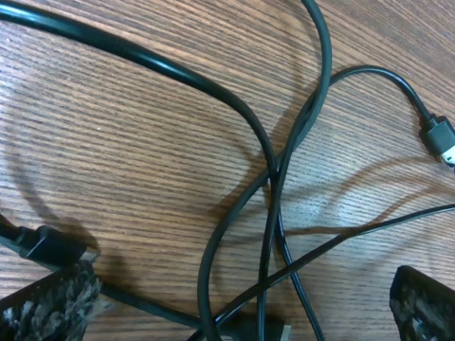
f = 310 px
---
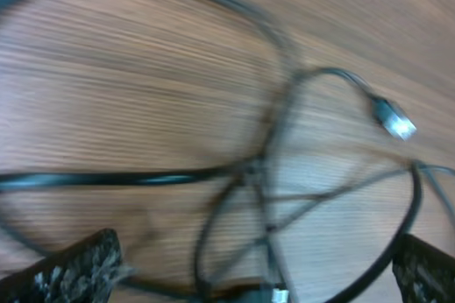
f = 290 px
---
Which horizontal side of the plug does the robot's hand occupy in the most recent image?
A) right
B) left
B

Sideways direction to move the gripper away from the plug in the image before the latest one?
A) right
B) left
B

